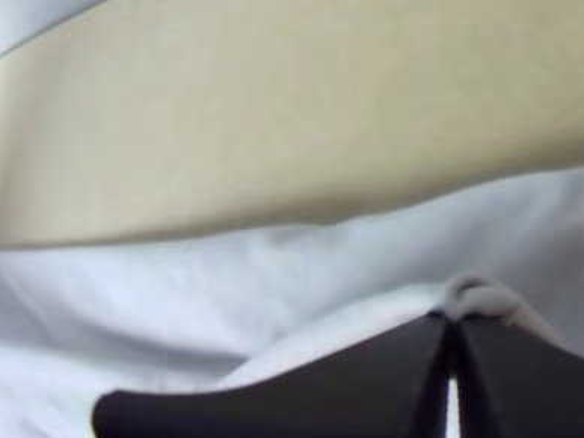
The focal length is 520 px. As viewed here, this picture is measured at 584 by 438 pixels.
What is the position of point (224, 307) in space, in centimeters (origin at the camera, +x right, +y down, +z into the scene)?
(-3.1, 3.8, 22.4)

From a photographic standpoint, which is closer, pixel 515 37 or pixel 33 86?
pixel 515 37

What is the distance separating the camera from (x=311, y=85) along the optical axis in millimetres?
230

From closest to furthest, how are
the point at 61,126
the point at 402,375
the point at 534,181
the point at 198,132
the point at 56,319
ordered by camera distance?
the point at 402,375 → the point at 534,181 → the point at 198,132 → the point at 56,319 → the point at 61,126

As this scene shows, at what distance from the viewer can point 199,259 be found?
0.235 m

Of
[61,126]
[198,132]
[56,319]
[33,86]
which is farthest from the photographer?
[33,86]

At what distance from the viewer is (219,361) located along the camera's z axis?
0.227m

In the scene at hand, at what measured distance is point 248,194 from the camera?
24.4 centimetres

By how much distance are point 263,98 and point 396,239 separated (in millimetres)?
106

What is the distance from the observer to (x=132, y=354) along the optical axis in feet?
0.876

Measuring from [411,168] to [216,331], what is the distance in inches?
4.34

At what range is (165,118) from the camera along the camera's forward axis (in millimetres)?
290

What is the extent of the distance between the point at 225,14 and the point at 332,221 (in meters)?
0.139

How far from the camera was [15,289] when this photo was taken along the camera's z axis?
35.9 cm

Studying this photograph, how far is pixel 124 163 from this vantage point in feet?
1.012

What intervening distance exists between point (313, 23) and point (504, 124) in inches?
4.25

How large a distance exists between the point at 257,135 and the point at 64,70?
0.772ft

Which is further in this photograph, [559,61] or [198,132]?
[198,132]

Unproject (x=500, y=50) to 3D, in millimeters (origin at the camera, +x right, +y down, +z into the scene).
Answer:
(77, -65, 179)

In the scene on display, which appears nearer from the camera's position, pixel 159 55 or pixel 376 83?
pixel 376 83

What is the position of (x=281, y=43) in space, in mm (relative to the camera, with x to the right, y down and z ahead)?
(-8, -85, 245)

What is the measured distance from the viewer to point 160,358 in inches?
9.92

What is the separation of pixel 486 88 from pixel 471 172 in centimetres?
3.3
